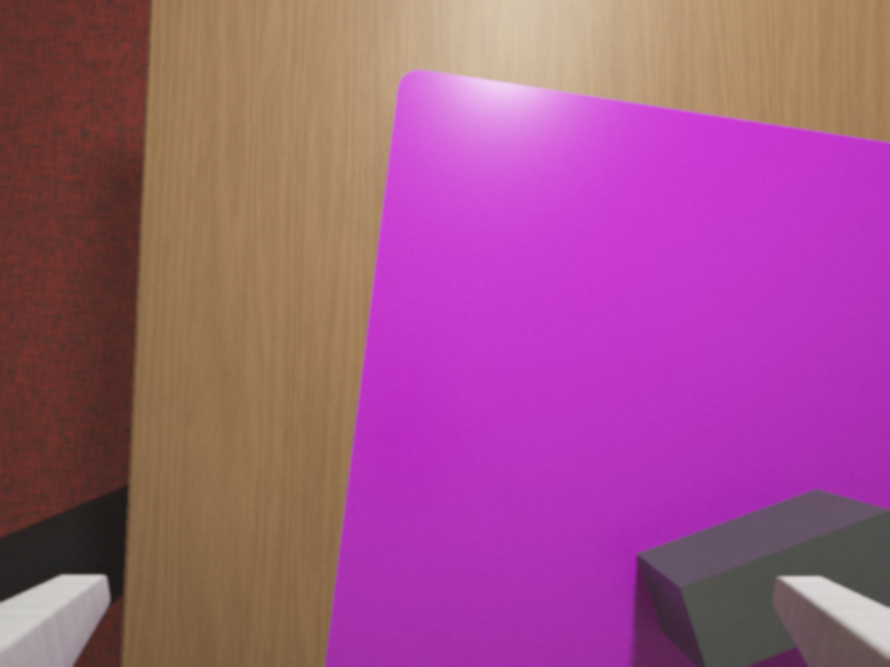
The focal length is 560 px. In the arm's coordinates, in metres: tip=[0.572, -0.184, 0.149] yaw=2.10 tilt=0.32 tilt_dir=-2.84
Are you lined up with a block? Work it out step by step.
Block: at (741, 567)
Going straight down, the gripper lands at: (416, 458)
Error right in the picture ≈ 0.114 m
Error up in the picture ≈ -0.033 m
Picture right, in the arm's axes = (cos(yaw), sin(yaw)) = (cos(2.10), sin(2.10)) = (-0.505, 0.863)
Picture up, in the arm's axes = (-sin(yaw), cos(yaw)) = (-0.863, -0.505)
Move = error right * picture right + error up * picture up = 0.114 * (-0.505, 0.863) + (-0.033) * (-0.863, -0.505) = (-0.029, 0.115) m
New position = tip + move = (0.572, -0.184) + (-0.029, 0.115) = (0.543, -0.069) m
Length of the move = sqrt((-0.029)^2 + 0.115^2) = 0.119 m
Lined up (within 0.02 m)? 0.119 >= 0.02, so no
